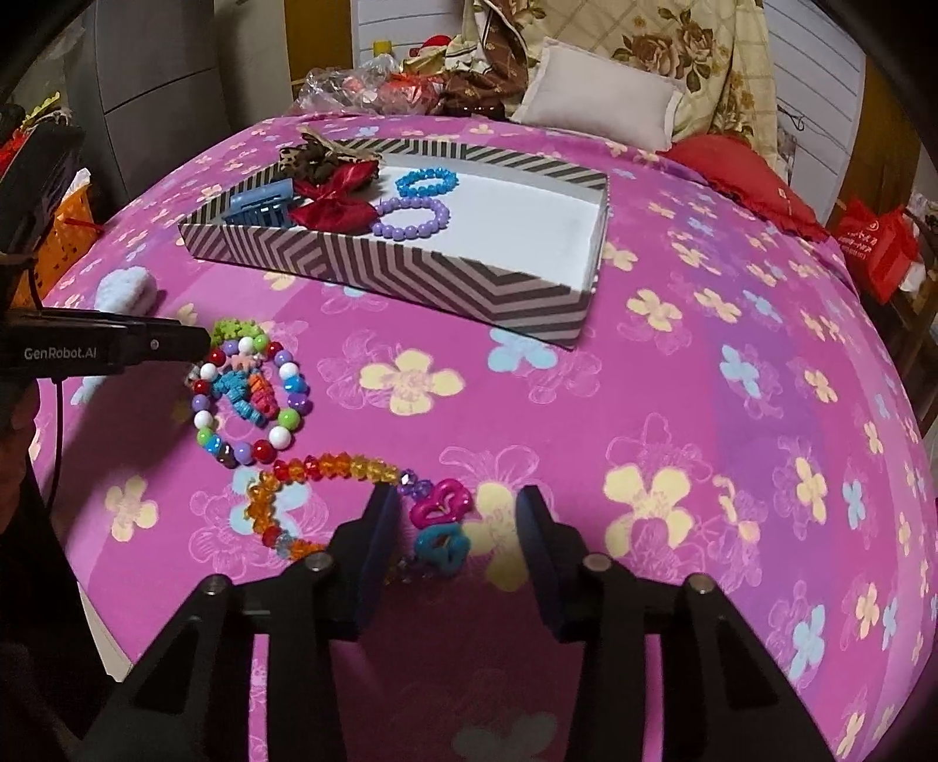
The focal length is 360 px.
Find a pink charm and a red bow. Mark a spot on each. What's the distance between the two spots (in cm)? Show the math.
Pink charm: pixel (447, 503), depth: about 12.6 cm
Red bow: pixel (333, 213), depth: about 24.1 cm
Offset in the image plane: about 20.4 cm
Depth offset = 24.1 - 12.6 = 11.5 cm
Total distance = sqrt(offset in the image plane^2 + depth offset^2) = sqrt(20.4^2 + 11.5^2) = 23.4 cm
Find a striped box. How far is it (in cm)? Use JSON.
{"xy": [519, 302], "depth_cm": 16.5}
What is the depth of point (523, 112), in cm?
69.3
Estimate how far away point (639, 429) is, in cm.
14.9
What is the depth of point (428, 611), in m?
0.106
